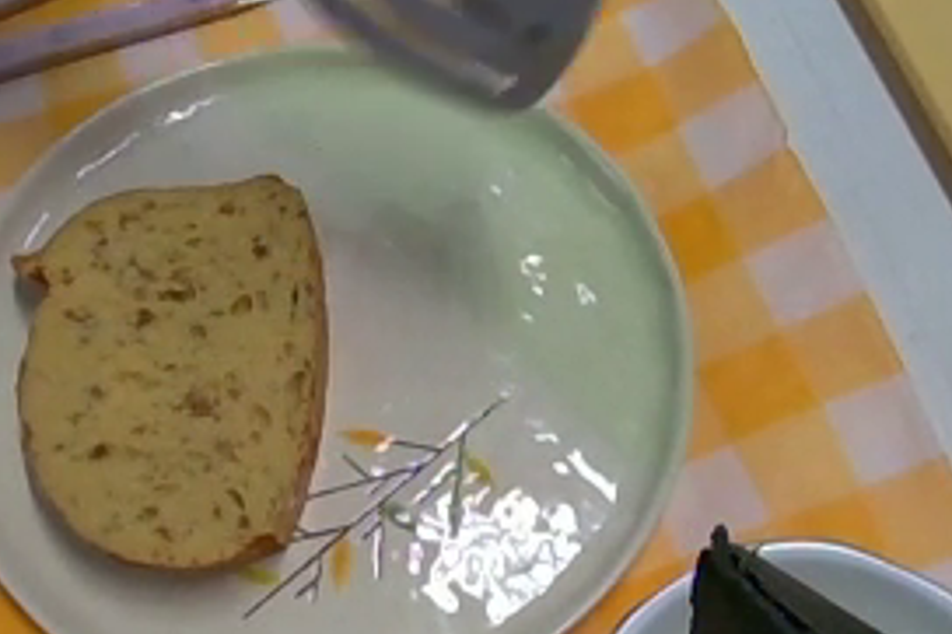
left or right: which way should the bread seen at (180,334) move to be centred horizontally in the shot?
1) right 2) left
1)

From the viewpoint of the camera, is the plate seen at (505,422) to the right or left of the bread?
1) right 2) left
1)

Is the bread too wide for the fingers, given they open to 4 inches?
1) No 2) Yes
1)

